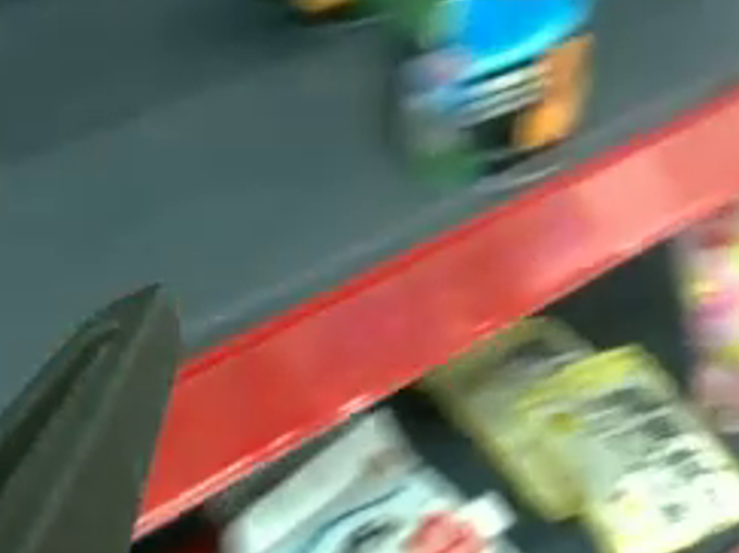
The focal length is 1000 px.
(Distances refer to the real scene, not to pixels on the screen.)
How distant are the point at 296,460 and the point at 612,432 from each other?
0.245 meters

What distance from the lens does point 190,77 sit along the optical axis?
1.516 ft

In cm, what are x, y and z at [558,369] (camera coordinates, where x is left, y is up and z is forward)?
(-16.1, -8.0, 82.7)

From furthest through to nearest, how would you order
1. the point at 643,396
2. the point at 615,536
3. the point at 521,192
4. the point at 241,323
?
1. the point at 643,396
2. the point at 615,536
3. the point at 521,192
4. the point at 241,323

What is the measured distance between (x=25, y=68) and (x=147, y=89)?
2.74 inches

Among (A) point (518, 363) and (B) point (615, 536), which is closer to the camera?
(B) point (615, 536)

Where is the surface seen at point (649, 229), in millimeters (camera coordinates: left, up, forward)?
(-110, 18, 382)

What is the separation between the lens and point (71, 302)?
34.0 centimetres

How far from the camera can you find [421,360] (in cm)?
34.6

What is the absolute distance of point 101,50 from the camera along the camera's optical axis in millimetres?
497

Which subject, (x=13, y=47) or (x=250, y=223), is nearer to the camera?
(x=250, y=223)

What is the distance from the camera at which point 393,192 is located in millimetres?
363

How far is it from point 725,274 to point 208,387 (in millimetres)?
500

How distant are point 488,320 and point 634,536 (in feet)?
1.313

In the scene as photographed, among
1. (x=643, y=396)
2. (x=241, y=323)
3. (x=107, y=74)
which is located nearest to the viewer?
(x=241, y=323)

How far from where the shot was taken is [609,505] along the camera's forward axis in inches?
27.75

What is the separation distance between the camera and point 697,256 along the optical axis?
700mm

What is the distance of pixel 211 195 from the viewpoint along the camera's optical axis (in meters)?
0.381

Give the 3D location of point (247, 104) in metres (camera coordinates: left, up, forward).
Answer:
(0.049, 0.070, 0.434)

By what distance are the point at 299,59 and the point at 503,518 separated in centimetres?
41.1

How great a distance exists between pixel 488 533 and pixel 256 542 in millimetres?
160

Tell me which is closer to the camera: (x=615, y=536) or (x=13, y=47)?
(x=13, y=47)

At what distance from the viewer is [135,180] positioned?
39.9 centimetres
